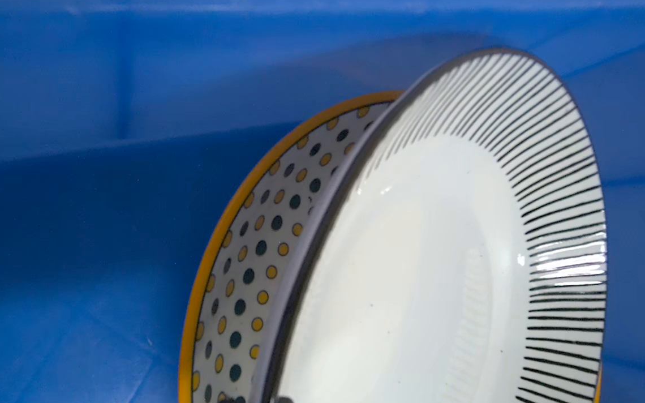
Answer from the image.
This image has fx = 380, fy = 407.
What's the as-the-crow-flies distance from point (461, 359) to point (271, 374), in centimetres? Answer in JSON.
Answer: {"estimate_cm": 14.8}
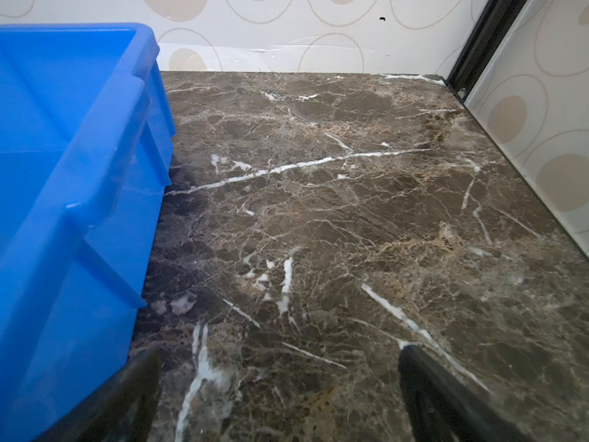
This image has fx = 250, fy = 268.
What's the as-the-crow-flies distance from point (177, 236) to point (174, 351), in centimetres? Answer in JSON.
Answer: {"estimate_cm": 7.7}
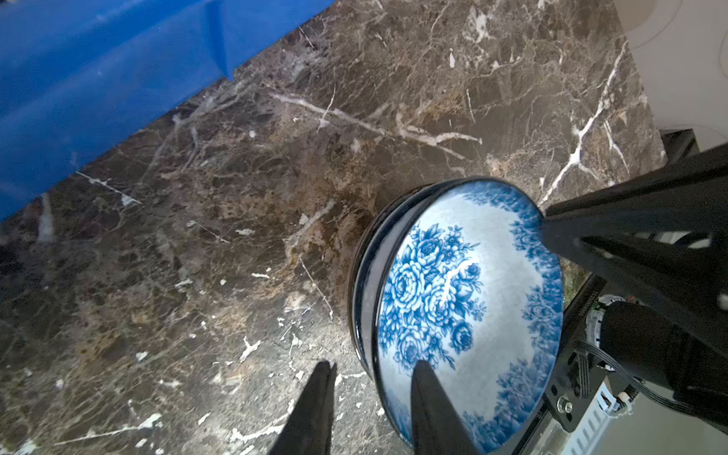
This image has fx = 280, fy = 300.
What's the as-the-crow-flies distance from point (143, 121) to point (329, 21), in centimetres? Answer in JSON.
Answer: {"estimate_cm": 12.9}
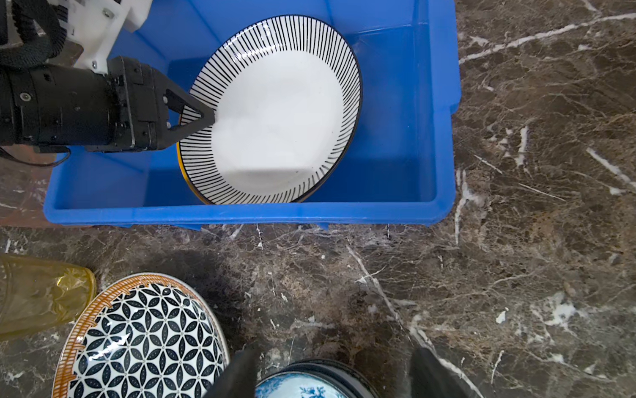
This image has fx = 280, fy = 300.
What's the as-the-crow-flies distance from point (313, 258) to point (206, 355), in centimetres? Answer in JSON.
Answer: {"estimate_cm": 14.5}
